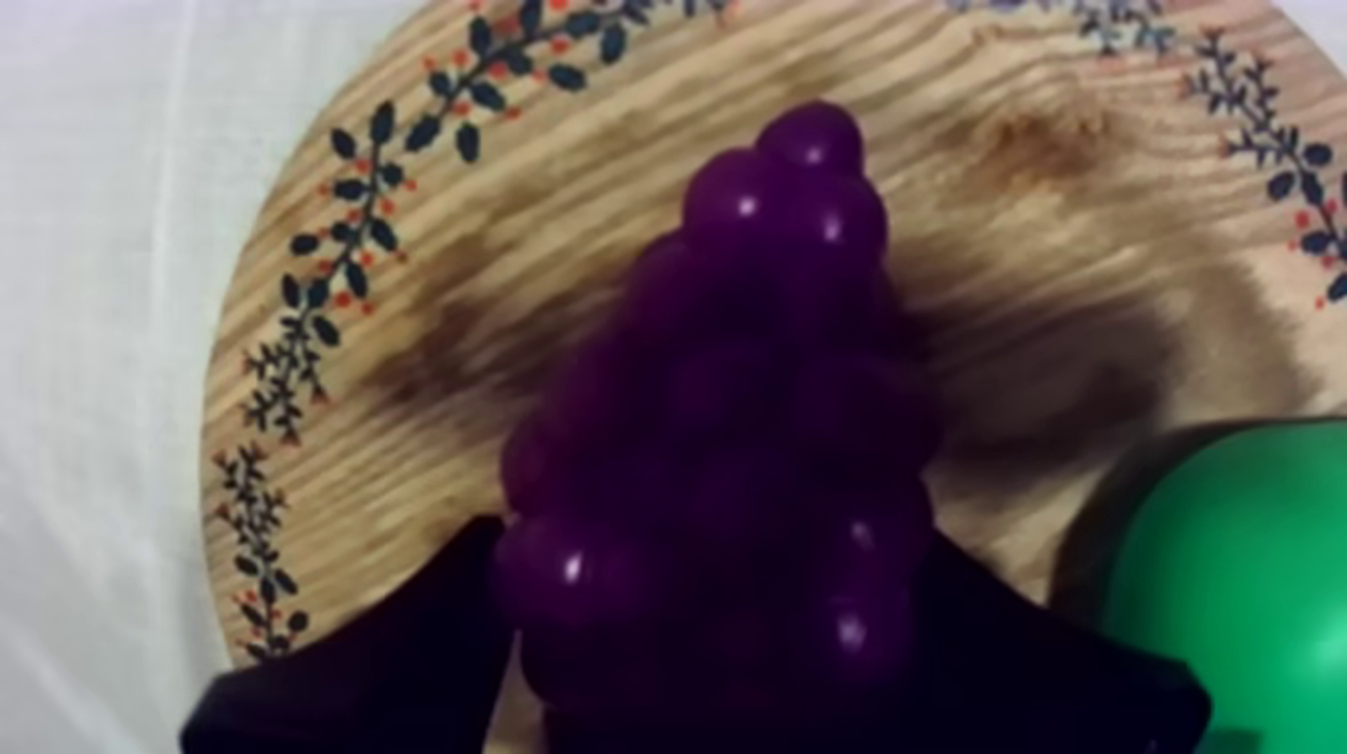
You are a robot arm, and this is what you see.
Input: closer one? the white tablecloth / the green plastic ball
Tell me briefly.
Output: Looks like the green plastic ball.
